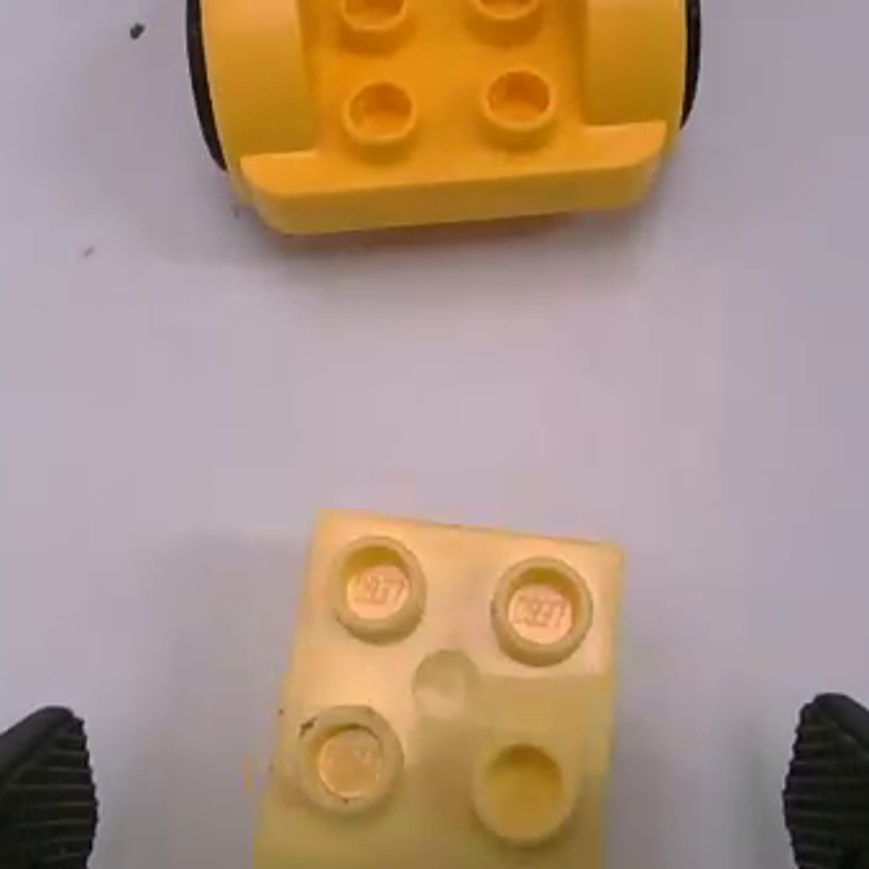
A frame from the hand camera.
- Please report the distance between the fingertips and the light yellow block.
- 3 millimeters
